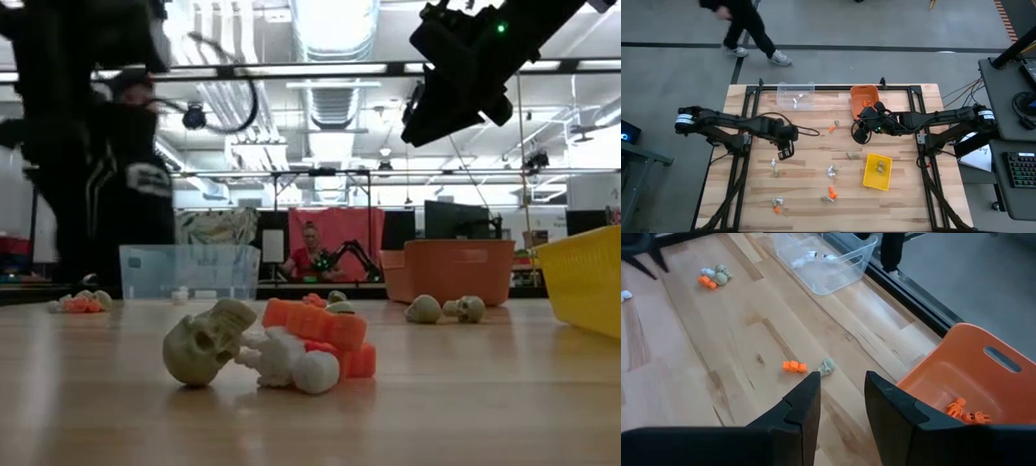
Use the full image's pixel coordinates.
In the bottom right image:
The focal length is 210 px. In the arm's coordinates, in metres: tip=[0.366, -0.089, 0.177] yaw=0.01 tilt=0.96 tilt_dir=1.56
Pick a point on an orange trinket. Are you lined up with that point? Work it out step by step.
Orange trinket: pixel (794, 366)
Going straight down, the gripper lands at: (832, 446)
Offset right in the image ≈ -0.054 m
Offset up in the image ≈ 0.104 m
Image right, in the arm's axes = (cos(yaw), sin(yaw)) = (cos(0.01), sin(0.01)) = (1.000, 0.010)
Image up, in the arm's axes = (-sin(yaw), cos(yaw)) = (-0.010, 1.000)
Move = offset right × image right + offset up × image up = -0.054 × (1.000, 0.010) + 0.104 × (-0.010, 1.000) = (-0.055, 0.103) m
New position = tip + move = (0.366, -0.089) + (-0.055, 0.103) = (0.311, 0.014) m
Length of the move = √((-0.055)² + 0.103²) = 0.117 m
Lined up (within 0.02 m)? 0.117 ≥ 0.02, so no
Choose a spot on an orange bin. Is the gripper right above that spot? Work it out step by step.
Orange bin: pixel (958, 369)
Going straight down, the gripper lands at: (832, 446)
Offset right in the image ≈ 0.196 m
Offset up in the image ≈ 0.108 m
Image right, in the arm's axes = (cos(yaw), sin(yaw)) = (cos(0.01), sin(0.01)) = (1.000, 0.010)
Image up, in the arm's axes = (-sin(yaw), cos(yaw)) = (-0.010, 1.000)
Move = offset right × image right + offset up × image up = 0.196 × (1.000, 0.010) + 0.108 × (-0.010, 1.000) = (0.195, 0.110) m
New position = tip + move = (0.366, -0.089) + (0.195, 0.110) = (0.561, 0.021) m
Length of the move = √(0.195² + 0.110²) = 0.224 m
Lined up (within 0.02 m)? 0.224 ≥ 0.02, so no
